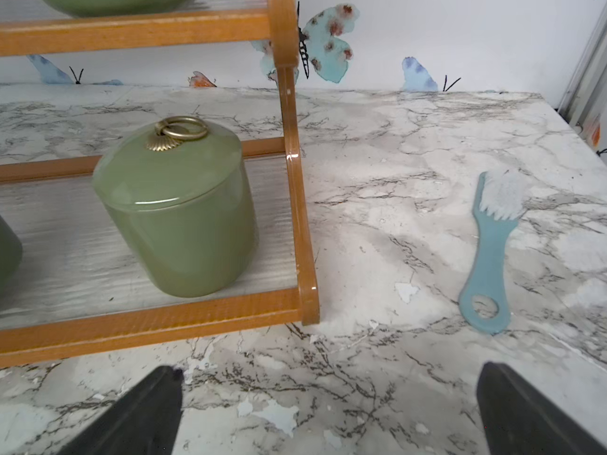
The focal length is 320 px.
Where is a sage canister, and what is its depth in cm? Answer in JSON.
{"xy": [171, 180], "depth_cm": 14.9}
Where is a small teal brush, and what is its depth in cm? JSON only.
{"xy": [500, 190], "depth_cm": 29.5}
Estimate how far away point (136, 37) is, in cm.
12.0
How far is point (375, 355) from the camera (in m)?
0.189
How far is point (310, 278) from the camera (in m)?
0.181
